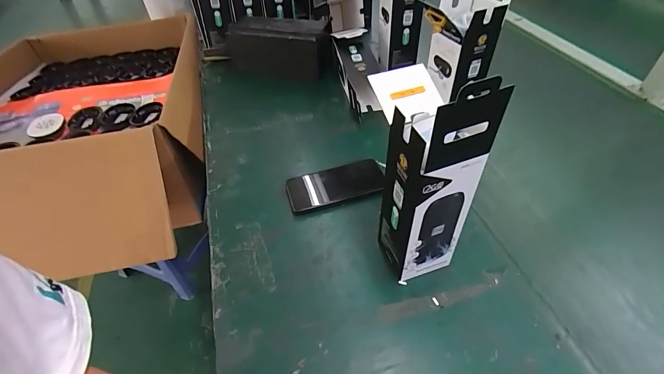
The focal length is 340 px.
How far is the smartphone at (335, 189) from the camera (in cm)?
56.6
